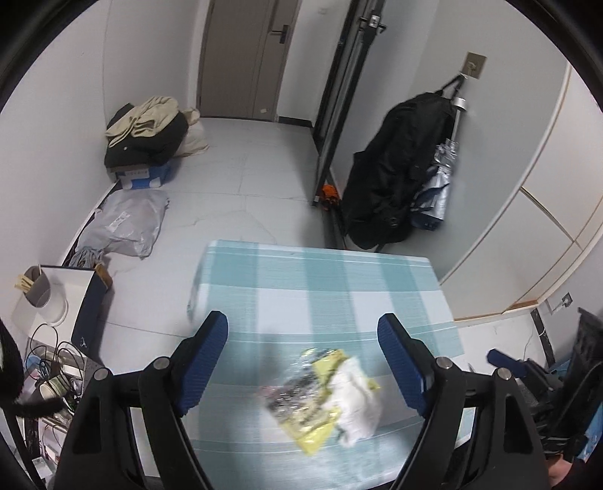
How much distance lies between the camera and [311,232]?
1070 millimetres

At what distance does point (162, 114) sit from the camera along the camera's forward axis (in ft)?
2.642

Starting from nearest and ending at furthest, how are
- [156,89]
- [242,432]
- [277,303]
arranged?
[242,432]
[277,303]
[156,89]

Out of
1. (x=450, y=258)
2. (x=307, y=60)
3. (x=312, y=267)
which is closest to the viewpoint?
(x=312, y=267)

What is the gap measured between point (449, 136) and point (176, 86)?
6.909 ft

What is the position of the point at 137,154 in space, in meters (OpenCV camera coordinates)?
(-0.734, -0.461, 0.779)

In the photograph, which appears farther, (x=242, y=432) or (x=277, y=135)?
(x=277, y=135)

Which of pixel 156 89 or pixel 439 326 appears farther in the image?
pixel 156 89

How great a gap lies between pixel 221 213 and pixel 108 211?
0.548 meters

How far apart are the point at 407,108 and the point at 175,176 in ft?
4.070

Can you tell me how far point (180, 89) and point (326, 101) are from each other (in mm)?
1359

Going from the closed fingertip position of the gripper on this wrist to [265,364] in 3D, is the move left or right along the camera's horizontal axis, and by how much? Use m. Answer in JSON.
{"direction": "left", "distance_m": 0.043}

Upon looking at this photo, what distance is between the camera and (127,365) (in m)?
0.515

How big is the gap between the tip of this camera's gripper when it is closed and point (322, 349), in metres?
0.185

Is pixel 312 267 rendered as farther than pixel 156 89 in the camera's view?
No

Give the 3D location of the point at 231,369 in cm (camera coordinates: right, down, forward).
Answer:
(-8.3, 13.5, 24.7)

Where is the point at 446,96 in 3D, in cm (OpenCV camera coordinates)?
(36.2, -39.8, 38.5)

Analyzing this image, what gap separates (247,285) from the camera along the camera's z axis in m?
0.330

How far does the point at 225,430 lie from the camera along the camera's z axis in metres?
0.196

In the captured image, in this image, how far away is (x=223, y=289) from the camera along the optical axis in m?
0.316

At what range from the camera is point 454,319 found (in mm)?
741

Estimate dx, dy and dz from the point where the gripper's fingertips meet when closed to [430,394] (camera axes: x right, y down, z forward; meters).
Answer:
(0.044, 0.011, -0.071)

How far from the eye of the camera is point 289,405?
0.751ft

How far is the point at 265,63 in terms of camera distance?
5.295 ft

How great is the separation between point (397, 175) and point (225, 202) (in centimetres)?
85.6

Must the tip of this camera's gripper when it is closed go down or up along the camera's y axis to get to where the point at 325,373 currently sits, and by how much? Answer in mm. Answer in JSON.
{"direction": "down", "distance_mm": 109}

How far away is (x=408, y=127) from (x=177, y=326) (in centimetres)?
84.3
